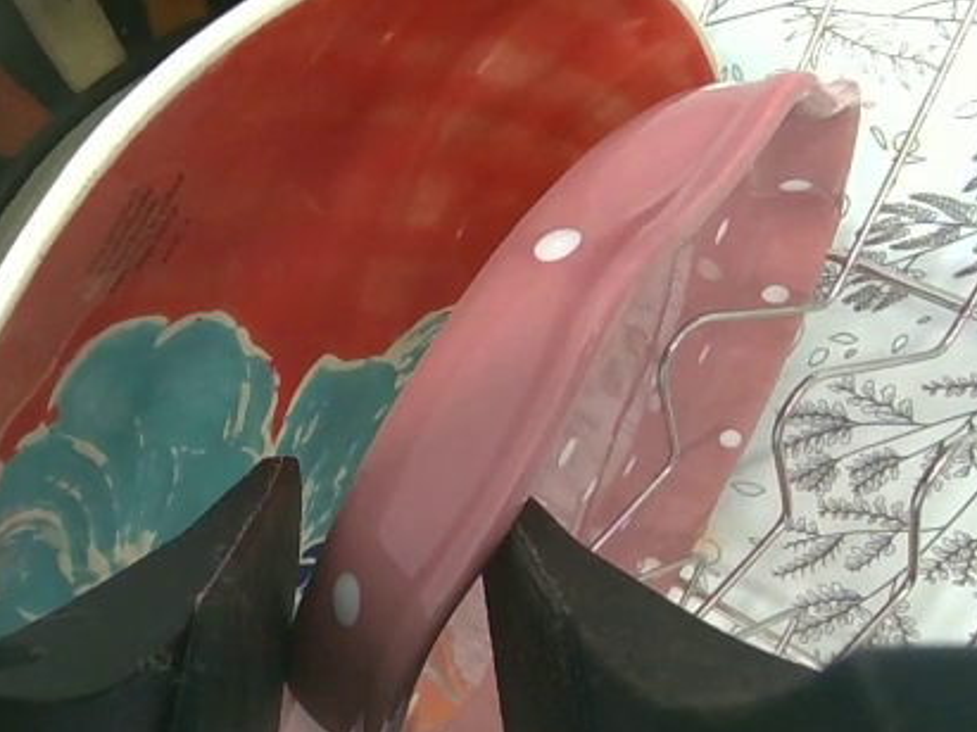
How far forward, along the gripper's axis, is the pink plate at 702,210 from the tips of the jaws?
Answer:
0.7 inches
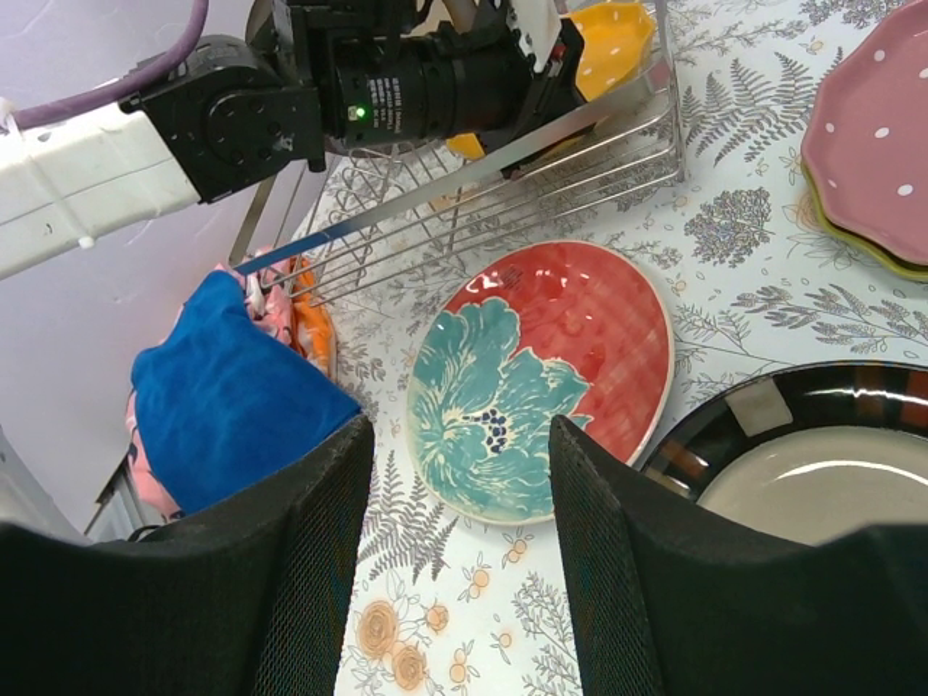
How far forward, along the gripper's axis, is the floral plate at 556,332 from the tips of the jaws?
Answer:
8.0 inches
